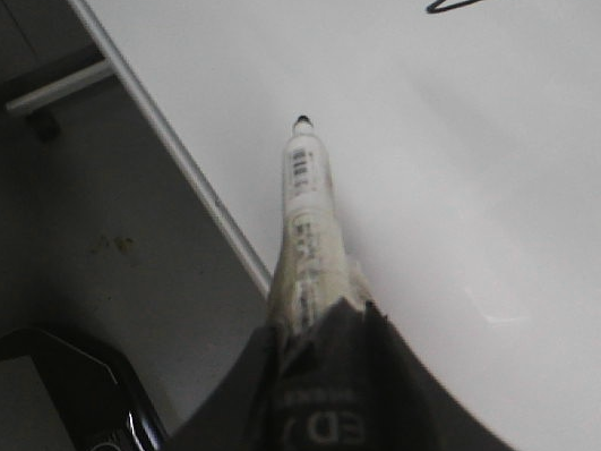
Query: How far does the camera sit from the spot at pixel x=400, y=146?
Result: Around 12.4 inches.
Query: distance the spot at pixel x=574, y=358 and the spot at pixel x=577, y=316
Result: Just about 0.8 inches.
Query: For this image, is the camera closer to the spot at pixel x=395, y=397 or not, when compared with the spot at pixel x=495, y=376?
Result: yes
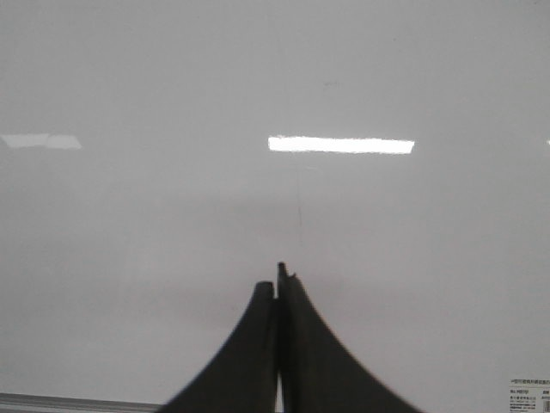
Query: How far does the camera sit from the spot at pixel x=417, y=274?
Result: Around 12.0 inches.
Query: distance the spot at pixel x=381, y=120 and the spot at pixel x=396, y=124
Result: Just about 0.4 inches.
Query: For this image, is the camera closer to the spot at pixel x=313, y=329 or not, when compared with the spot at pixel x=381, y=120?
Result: yes
